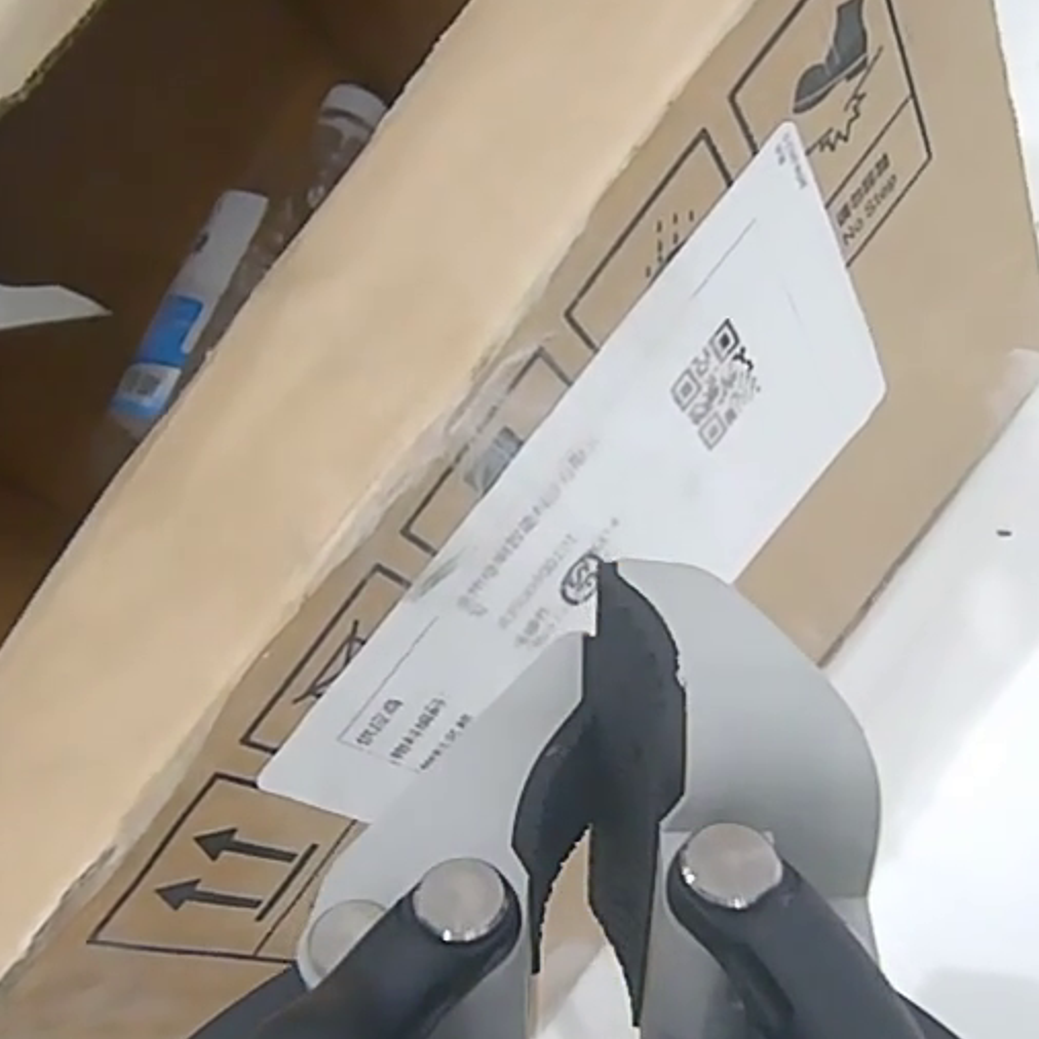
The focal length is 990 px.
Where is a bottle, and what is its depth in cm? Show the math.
Pixel: (247, 228)
Endpoints: (107, 419), (356, 86)
Apparent size = √((356 - 107)² + (419 - 86)²) = 416 px
Real size ≈ 15.7 cm
Distance = focal length · real size / apparent size = 990 · 15.7 / 416 = 37.4 cm
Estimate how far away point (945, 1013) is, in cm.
22.1
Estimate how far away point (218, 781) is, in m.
0.15
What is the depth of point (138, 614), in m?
0.17
